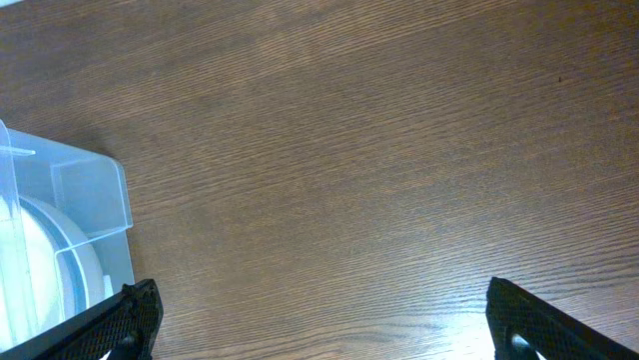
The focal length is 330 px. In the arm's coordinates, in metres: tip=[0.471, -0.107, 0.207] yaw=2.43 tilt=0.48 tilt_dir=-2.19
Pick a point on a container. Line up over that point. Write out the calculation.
Container: at (65, 203)
Going straight down, the gripper lands at: (328, 226)
Error right in the picture: about -0.268 m
Error up in the picture: about 0.020 m
Picture right, in the arm's axes = (cos(yaw), sin(yaw)) = (cos(2.43), sin(2.43)) = (-0.757, 0.653)
Picture up, in the arm's axes = (-sin(yaw), cos(yaw)) = (-0.653, -0.757)
Move = error right * picture right + error up * picture up = -0.268 * (-0.757, 0.653) + 0.020 * (-0.653, -0.757) = (0.190, -0.190) m
Target = tip + move = (0.471, -0.107) + (0.190, -0.190) = (0.661, -0.297) m
Length of the move = sqrt(0.190^2 + (-0.190)^2) = 0.269 m
Lined up before moving (within 0.02 m)? 0.269 >= 0.02, so no
